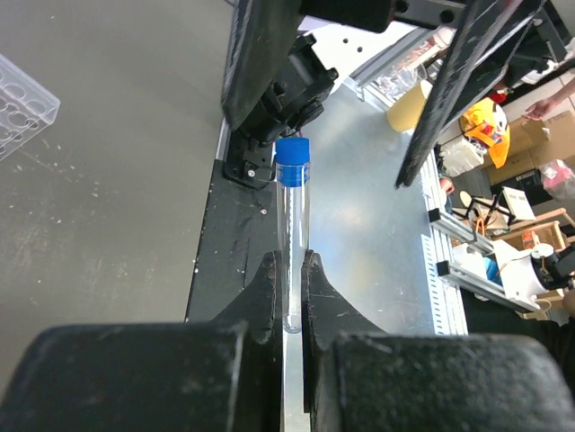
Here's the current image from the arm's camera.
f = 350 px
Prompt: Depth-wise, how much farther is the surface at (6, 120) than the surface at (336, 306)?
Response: By about 0.215 m.

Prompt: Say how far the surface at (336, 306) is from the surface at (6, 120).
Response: It comes to 0.354 m.

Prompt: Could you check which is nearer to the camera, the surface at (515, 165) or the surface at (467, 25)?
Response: The surface at (467, 25) is nearer the lens.

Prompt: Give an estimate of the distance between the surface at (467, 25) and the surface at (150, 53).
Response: Somewhere around 0.448 m.

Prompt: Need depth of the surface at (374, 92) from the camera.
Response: 0.828 m.

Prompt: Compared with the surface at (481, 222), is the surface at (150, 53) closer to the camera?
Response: Yep.

